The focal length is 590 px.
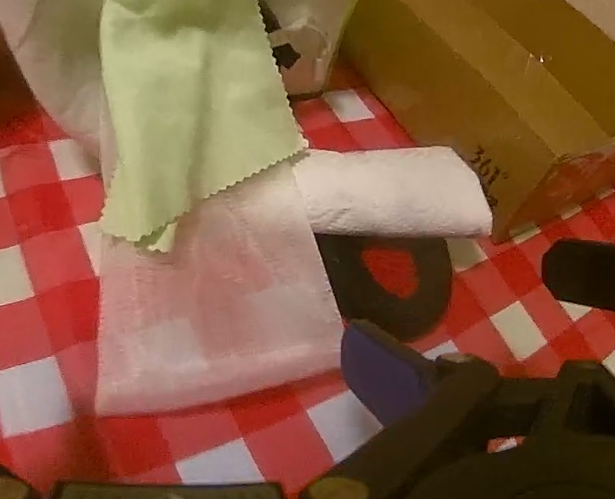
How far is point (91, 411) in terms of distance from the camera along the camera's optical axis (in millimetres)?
200

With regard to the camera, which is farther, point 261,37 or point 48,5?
point 261,37

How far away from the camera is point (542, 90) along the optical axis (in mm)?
449

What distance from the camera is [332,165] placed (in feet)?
0.85

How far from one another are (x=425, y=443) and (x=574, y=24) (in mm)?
470

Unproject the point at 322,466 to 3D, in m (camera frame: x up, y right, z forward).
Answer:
(-0.083, 0.009, 0.215)

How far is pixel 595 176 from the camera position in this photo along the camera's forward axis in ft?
1.10

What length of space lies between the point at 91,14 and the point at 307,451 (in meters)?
0.20

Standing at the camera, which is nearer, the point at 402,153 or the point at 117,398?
the point at 117,398

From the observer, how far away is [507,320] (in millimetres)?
287

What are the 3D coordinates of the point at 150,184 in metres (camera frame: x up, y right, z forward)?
(0.023, -0.056, 0.204)

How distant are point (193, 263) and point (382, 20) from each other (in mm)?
208

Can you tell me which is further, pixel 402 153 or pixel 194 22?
pixel 402 153

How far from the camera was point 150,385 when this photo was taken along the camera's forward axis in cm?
19.7

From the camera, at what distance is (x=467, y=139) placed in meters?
0.31

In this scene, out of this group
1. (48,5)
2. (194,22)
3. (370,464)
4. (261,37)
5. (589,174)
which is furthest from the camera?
(589,174)

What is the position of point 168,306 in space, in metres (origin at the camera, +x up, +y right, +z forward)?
(-0.021, -0.049, 0.206)

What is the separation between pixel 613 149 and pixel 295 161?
202 mm

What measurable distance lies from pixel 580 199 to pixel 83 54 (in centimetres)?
31.1

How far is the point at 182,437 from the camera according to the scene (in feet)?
0.67

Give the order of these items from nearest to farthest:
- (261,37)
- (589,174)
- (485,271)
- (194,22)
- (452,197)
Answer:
(194,22) → (261,37) → (452,197) → (485,271) → (589,174)

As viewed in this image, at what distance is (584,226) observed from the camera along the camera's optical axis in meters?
0.36

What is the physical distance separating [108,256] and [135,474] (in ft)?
0.27
